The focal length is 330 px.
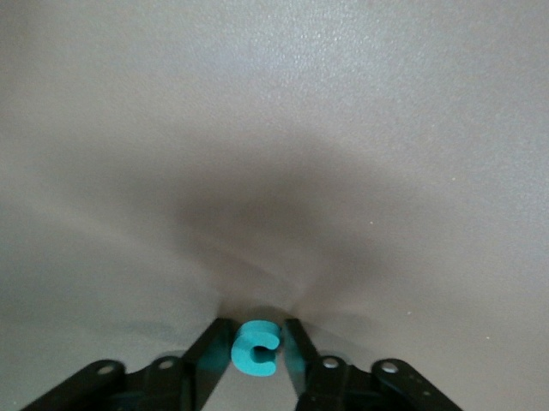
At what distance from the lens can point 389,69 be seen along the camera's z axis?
0.399 ft

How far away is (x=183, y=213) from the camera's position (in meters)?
0.14

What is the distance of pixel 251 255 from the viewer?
14.2cm

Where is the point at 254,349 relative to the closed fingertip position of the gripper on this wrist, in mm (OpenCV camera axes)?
(0, 3, -11)

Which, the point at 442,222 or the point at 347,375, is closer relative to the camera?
the point at 347,375

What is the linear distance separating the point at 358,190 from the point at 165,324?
0.10 m

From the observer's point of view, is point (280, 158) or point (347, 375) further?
point (280, 158)

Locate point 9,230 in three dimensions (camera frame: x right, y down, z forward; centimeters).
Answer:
(-11.3, 0.9, 13.9)

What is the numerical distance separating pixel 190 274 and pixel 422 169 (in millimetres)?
106

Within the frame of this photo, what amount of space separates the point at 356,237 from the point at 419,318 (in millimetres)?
50

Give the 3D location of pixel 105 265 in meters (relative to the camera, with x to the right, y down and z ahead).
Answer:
(-0.075, 0.025, 0.144)

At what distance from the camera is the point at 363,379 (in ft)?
0.37

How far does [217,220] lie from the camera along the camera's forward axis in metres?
0.14

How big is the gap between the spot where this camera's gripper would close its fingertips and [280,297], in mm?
30

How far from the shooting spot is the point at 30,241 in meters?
0.14

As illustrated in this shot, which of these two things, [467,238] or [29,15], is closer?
[29,15]

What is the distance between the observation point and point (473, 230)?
0.14 m

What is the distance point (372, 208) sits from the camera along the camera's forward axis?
0.447ft

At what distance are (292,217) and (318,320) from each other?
51mm

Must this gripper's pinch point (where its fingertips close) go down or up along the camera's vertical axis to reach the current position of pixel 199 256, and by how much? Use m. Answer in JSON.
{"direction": "up", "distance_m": 0.042}

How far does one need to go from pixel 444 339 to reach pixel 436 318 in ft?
0.04

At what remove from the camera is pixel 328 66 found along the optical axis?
0.398 feet

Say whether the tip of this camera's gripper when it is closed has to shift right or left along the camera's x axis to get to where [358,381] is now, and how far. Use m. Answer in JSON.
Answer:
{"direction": "right", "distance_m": 0.037}

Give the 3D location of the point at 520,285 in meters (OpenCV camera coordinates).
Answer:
(0.108, 0.034, 0.146)
